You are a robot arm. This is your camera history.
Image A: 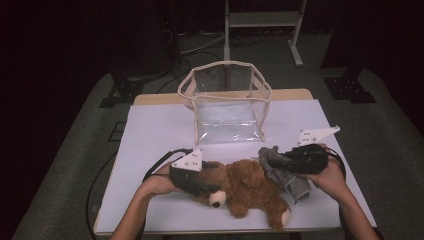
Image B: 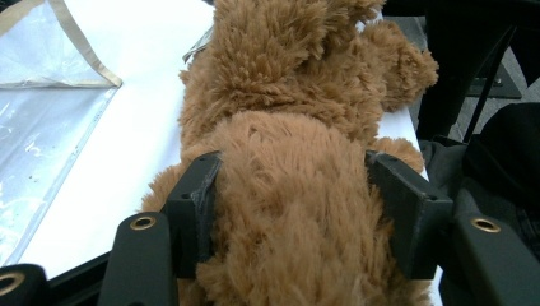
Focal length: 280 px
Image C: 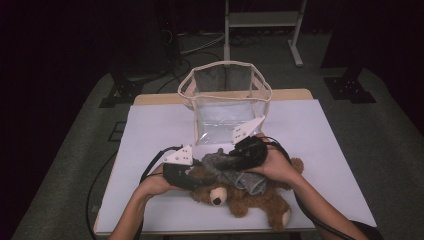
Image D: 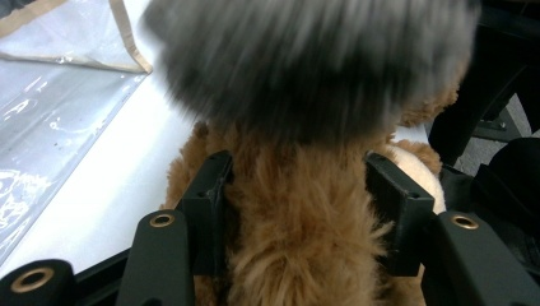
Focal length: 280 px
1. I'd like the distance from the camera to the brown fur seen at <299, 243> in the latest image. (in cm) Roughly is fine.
7 cm
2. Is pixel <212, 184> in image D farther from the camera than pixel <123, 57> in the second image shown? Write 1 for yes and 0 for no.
0
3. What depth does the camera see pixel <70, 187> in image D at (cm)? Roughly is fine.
21 cm
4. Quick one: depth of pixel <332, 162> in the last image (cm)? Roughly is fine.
9 cm
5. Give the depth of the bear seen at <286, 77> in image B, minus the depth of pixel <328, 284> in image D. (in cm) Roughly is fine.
9 cm
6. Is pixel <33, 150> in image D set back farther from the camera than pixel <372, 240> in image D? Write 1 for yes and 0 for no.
1
